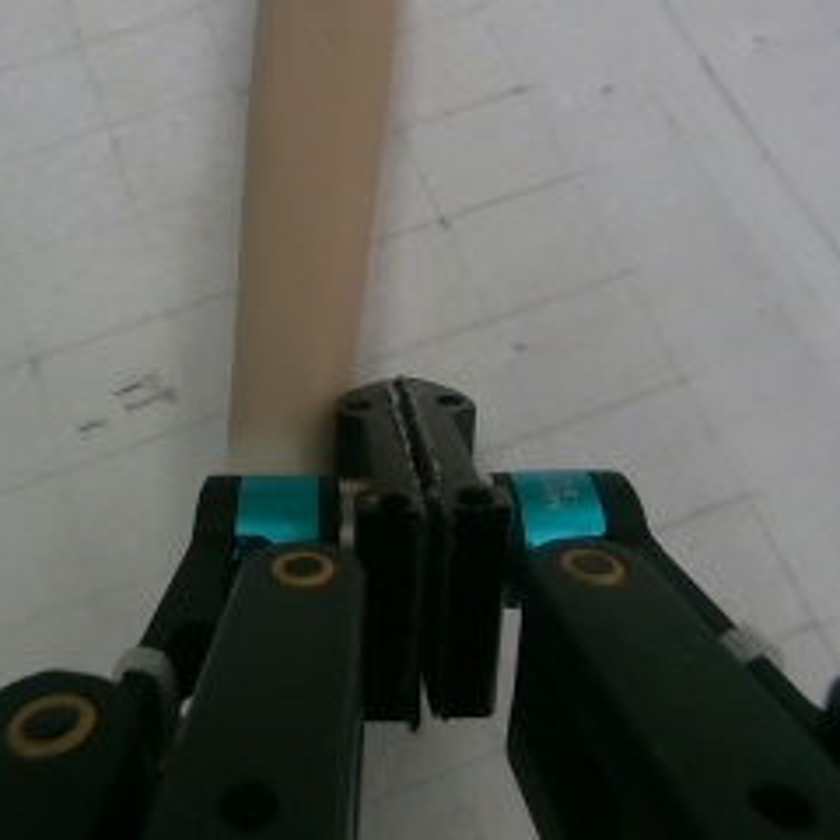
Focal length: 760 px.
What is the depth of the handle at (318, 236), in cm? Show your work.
Physical size ≈ 2.2 cm
Endpoints: (241, 230), (374, 241)
Size in pixels = sqrt((374 - 241)^2 + (241 - 230)^2) = 133 px
Distance from the camera = focal length * physical size / size in pixels = 760 * 2.2 / 133 = 12.6 cm
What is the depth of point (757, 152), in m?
0.128
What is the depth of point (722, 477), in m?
0.112
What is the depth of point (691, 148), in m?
0.129
